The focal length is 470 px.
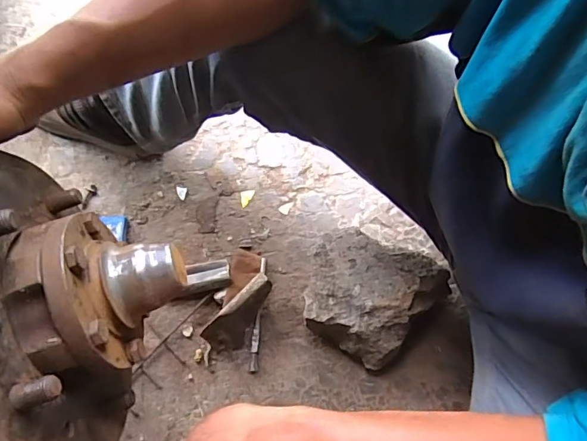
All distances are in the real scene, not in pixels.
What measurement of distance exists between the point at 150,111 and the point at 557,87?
0.469 m

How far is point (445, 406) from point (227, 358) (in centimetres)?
32.6

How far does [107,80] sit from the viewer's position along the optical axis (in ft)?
1.140

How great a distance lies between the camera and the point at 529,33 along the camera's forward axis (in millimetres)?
253

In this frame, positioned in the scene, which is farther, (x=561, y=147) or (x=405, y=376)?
(x=405, y=376)

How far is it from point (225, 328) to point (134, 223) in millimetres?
243

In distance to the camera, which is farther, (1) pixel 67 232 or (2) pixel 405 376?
(2) pixel 405 376

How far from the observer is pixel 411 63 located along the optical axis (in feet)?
1.507

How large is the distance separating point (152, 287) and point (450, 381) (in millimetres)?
519

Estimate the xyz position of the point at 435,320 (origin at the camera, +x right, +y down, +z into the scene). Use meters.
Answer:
(0.213, 0.149, 0.706)

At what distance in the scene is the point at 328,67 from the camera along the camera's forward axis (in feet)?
1.456

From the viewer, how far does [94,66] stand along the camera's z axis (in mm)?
333

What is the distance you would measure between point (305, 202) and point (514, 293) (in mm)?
452

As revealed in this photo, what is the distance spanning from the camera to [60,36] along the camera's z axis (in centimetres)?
31.9

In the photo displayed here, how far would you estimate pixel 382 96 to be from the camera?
461mm

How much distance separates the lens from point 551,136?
0.267 meters

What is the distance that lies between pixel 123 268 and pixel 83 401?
111mm

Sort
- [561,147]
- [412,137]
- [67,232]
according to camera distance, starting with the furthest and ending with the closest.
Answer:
[412,137] → [67,232] → [561,147]

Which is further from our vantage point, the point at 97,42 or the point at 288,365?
the point at 288,365

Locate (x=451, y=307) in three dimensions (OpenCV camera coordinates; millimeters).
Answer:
(237, 130, 707)

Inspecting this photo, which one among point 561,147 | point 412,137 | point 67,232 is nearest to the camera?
point 561,147

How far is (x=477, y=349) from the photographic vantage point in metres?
0.535

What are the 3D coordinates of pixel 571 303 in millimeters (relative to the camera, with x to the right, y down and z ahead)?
(179, 53, 304)
